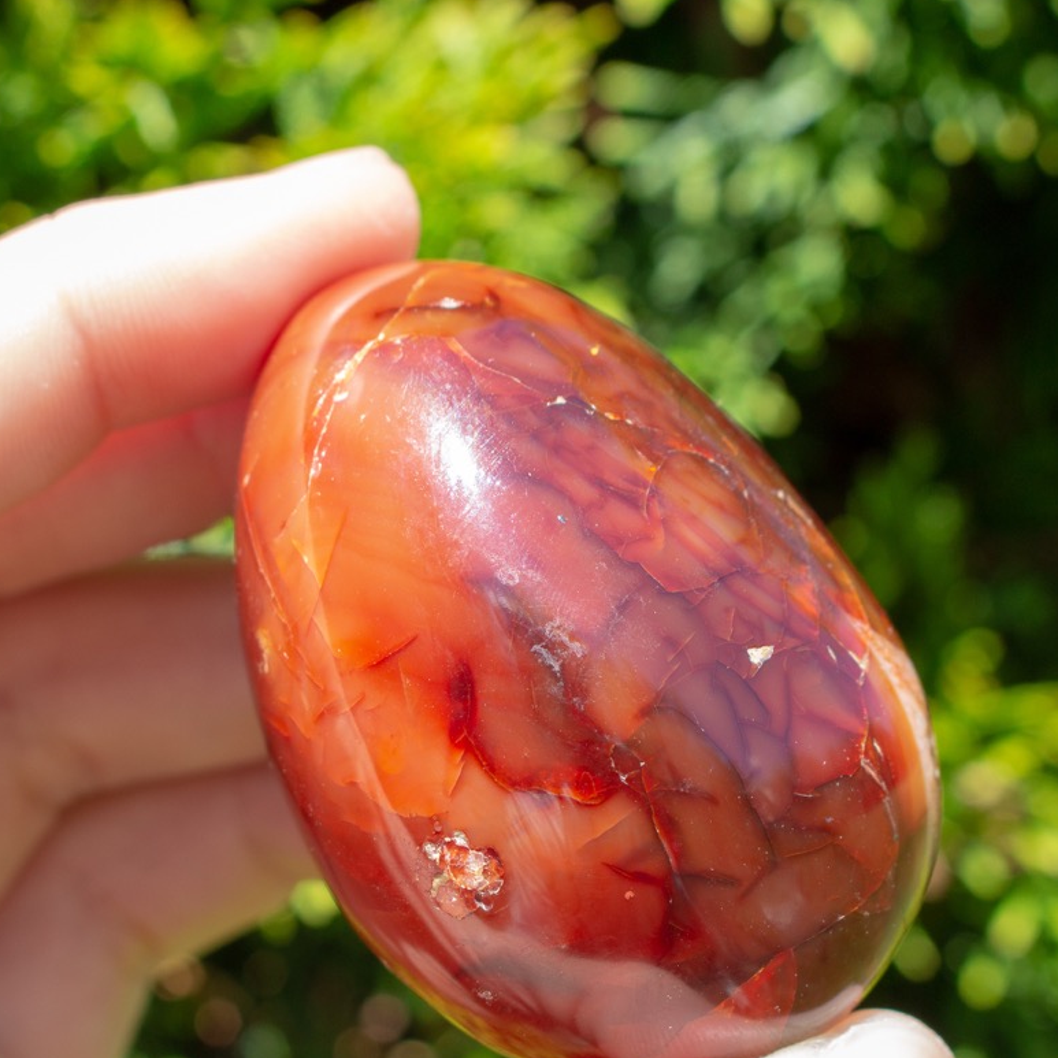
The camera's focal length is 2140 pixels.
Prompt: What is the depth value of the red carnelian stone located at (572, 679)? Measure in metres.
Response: 0.143 metres.

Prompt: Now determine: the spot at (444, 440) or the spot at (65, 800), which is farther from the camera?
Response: The spot at (65, 800).

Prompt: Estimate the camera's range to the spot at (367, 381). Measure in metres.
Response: 0.150 metres.

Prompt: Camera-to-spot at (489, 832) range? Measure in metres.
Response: 0.143 metres.

